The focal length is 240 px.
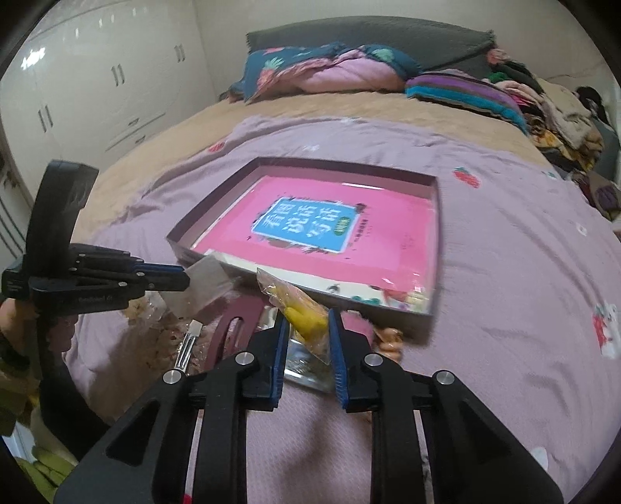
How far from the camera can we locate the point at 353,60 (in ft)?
3.095

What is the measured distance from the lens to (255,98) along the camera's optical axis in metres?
1.146

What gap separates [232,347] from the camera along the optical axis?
0.161 metres

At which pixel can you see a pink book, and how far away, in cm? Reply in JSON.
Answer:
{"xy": [322, 240], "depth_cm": 27.7}

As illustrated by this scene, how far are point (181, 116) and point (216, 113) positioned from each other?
1383 mm

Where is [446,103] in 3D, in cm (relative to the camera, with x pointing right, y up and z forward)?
(63.2, 69.2, 79.0)

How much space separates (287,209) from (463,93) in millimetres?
1052

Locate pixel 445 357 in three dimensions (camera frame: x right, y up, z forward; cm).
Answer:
(11.6, -8.7, 16.4)

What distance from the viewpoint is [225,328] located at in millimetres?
171

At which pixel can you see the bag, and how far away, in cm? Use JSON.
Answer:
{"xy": [206, 286], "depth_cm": 21.1}

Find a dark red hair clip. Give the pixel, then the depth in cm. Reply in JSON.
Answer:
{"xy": [233, 321], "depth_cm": 18.3}

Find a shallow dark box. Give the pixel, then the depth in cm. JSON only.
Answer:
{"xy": [436, 240], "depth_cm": 22.0}

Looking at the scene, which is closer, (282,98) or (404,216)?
(404,216)

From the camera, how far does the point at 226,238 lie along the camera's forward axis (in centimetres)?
30.4

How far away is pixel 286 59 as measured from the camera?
37.79 inches

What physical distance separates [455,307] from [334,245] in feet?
0.488

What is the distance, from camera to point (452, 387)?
0.055 m

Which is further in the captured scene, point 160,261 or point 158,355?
point 160,261

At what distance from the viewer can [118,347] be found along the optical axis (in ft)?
0.662

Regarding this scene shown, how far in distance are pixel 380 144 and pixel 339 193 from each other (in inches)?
8.10

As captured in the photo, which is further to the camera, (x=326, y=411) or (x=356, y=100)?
(x=356, y=100)
